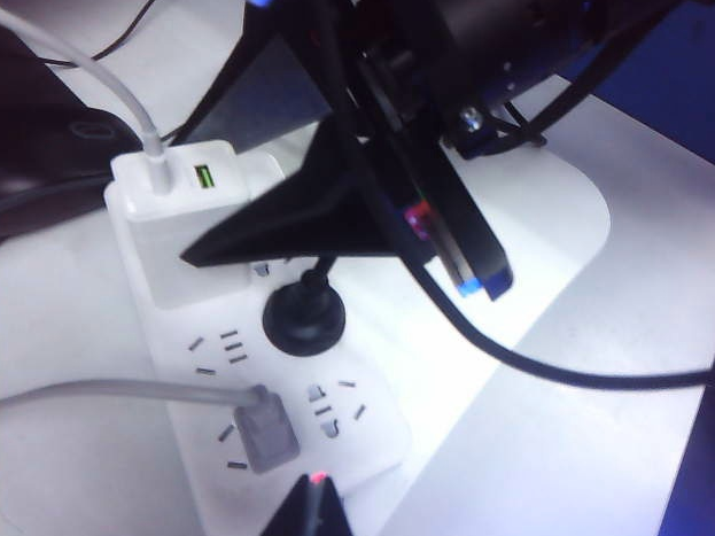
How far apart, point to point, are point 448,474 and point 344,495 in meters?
I get 0.091 m.
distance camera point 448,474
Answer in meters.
Depth: 0.284 m.
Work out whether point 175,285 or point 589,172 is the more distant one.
Point 589,172 is more distant.
